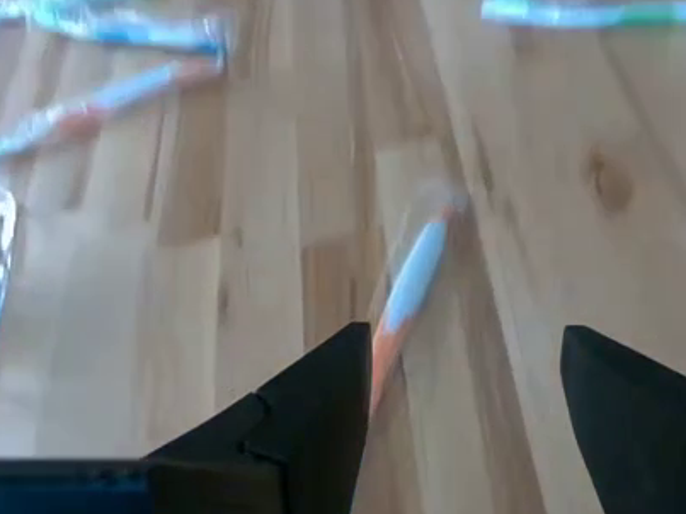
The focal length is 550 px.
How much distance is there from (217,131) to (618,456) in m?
0.309

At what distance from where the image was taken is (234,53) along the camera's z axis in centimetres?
37.7

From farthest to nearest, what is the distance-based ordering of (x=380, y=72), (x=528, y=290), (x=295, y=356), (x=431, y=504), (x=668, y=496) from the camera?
(x=380, y=72), (x=295, y=356), (x=528, y=290), (x=431, y=504), (x=668, y=496)

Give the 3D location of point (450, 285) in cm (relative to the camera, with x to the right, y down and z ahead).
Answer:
(4.8, 1.3, 24.3)

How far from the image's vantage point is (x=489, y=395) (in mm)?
214

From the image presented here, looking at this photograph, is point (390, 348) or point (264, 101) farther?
point (264, 101)

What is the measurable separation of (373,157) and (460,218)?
0.064 metres

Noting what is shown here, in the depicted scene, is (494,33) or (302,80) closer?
(494,33)

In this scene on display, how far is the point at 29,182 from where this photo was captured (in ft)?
1.226

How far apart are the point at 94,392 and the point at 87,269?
7.4cm

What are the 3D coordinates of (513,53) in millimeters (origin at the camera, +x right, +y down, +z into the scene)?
(96, -115, 300)

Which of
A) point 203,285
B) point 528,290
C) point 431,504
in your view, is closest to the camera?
point 431,504

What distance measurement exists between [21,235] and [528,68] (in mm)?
309

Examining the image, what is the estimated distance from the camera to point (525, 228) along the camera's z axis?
24.5 cm

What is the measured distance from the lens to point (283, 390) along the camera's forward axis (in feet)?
0.254

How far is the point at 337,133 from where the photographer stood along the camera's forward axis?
312 millimetres

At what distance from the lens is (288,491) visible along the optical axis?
6.2cm

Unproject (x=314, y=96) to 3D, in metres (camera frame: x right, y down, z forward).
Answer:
(-0.016, -0.096, 0.333)

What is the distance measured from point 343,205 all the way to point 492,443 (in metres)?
0.139

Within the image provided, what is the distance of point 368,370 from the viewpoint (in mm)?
103

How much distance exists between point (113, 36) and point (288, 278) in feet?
0.891

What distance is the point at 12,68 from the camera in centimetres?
44.8

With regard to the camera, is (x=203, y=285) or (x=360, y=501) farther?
(x=203, y=285)
